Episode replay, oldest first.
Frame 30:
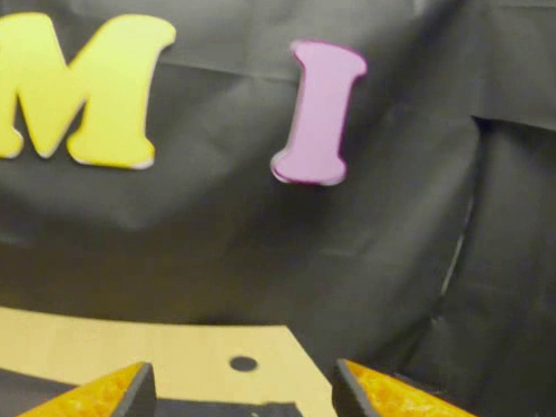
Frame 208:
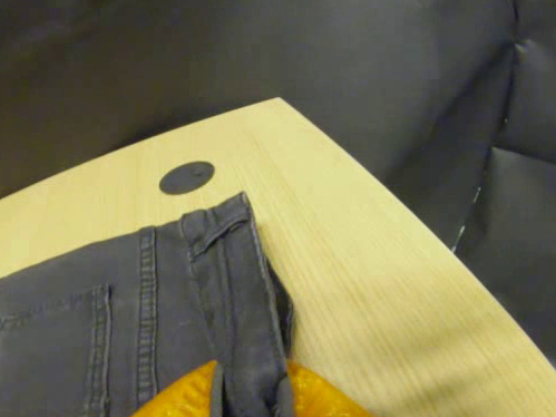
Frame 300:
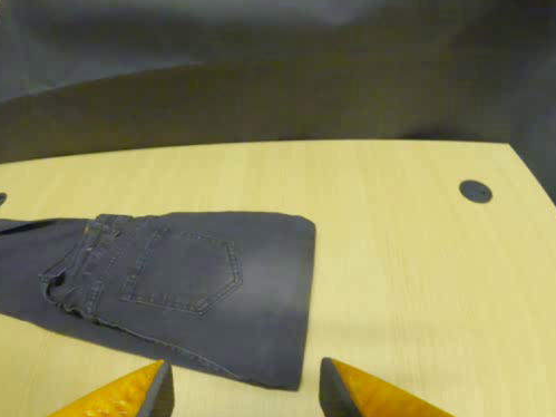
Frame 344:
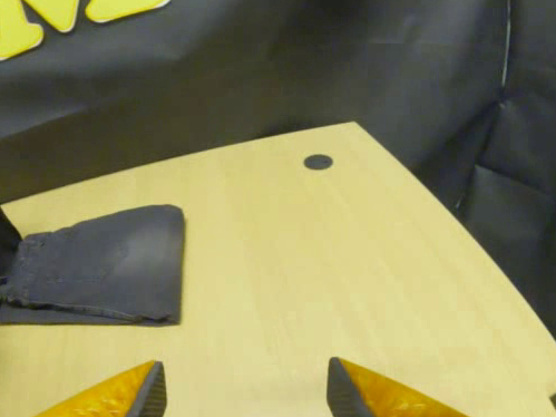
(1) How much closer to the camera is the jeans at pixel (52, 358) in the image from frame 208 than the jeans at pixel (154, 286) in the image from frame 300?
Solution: 20.3 centimeters
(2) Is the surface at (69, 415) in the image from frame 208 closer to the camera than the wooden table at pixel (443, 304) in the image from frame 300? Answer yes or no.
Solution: yes
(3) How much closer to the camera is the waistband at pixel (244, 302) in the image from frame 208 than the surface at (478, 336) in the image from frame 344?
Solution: 16.7 centimeters
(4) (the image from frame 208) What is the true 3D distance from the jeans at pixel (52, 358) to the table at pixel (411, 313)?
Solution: 18.8 centimeters
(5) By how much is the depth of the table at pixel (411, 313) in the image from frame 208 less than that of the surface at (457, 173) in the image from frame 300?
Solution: 37.4 centimeters
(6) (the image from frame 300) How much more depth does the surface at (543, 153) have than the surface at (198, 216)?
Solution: 13.0 centimeters
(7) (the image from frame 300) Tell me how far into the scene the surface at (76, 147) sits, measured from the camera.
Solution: 62.2 centimeters
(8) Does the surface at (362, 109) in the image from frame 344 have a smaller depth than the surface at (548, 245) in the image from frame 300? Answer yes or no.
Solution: no
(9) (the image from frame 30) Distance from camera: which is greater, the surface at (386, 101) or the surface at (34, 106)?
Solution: the surface at (386, 101)
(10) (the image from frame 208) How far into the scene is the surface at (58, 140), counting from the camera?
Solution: 38.7 centimeters
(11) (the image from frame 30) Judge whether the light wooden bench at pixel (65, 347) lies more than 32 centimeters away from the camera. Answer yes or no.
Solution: yes
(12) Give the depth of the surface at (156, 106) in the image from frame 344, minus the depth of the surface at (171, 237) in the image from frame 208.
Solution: 40.7 centimeters
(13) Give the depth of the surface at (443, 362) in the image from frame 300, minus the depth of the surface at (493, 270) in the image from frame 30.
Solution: -43.2 centimeters
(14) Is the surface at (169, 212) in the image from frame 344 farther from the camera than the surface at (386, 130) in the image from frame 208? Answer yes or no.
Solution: yes
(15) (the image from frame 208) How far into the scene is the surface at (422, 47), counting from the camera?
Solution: 40.0 centimeters
